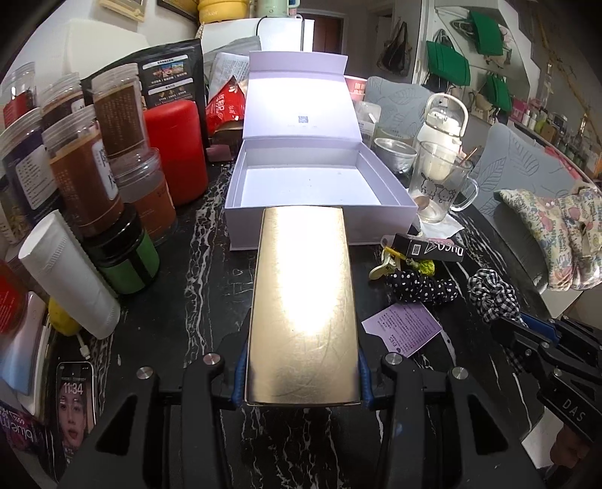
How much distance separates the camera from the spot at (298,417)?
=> 0.145m
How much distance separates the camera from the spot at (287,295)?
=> 0.097m
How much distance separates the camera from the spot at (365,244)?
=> 0.277m
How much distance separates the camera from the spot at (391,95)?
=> 0.696m
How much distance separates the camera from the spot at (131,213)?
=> 0.184m
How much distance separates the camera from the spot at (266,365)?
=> 0.081m
